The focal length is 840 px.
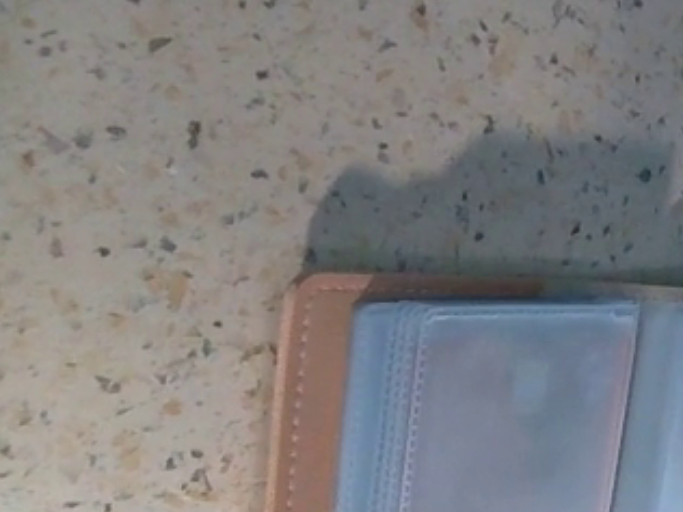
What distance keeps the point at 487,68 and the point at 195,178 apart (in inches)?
2.41

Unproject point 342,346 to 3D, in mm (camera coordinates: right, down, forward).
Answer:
(0, 16, 145)

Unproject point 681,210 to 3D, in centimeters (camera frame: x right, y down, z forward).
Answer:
(7.9, -1.0, 19.4)

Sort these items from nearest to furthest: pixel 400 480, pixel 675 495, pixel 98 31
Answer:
pixel 98 31, pixel 400 480, pixel 675 495

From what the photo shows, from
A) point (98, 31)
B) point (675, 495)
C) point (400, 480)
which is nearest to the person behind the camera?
point (98, 31)

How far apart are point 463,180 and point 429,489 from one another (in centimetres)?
5.9

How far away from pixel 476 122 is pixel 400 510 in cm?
7.4

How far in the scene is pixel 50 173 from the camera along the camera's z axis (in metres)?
0.125

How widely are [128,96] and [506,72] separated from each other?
73mm

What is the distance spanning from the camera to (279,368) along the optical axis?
14.3 cm

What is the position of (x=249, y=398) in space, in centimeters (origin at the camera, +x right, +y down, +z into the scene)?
(-1.6, 2.5, 14.6)

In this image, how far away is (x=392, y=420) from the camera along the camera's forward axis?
0.485ft

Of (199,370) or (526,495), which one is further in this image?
(526,495)

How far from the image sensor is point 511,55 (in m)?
0.164

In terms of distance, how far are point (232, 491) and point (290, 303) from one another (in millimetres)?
35

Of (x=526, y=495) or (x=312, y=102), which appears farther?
(x=526, y=495)

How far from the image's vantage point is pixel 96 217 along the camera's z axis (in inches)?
5.07

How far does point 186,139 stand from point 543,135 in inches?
2.93

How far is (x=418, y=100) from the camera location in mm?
155

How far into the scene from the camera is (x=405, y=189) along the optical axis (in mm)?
156

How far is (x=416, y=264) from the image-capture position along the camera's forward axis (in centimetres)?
15.9

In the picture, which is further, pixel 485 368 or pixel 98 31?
pixel 485 368

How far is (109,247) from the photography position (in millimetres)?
130
